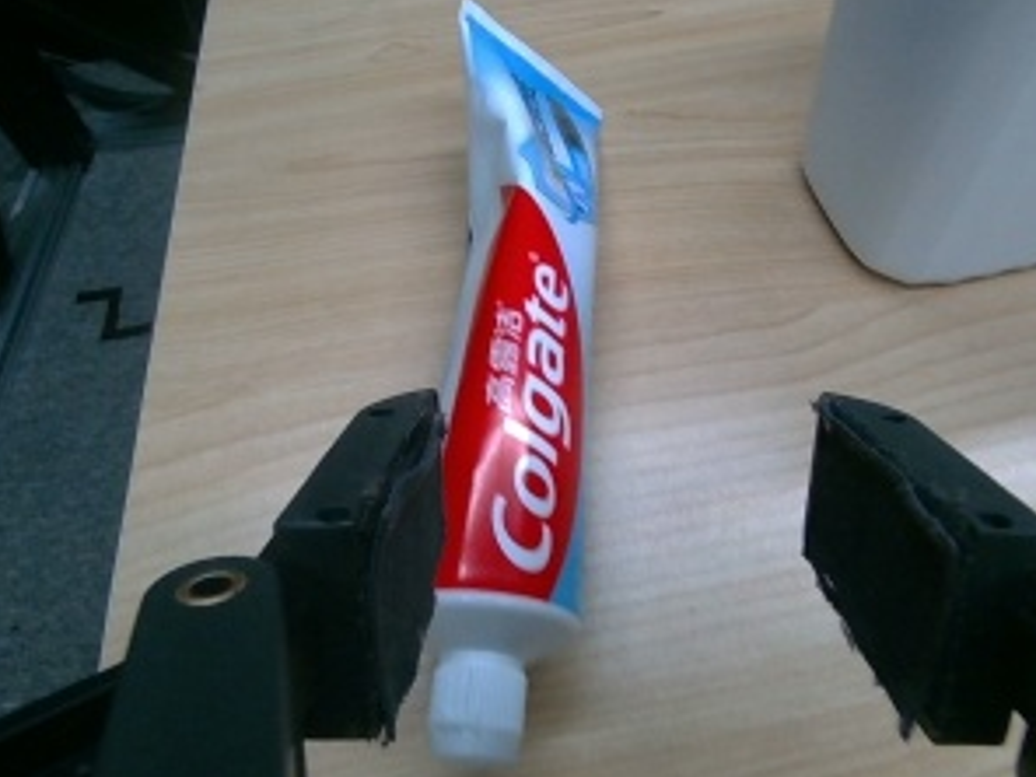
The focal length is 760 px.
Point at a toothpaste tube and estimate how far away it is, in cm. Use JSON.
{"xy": [509, 610], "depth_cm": 13.6}
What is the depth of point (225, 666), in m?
0.057
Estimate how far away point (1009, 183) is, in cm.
17.8
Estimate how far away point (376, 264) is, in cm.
22.9
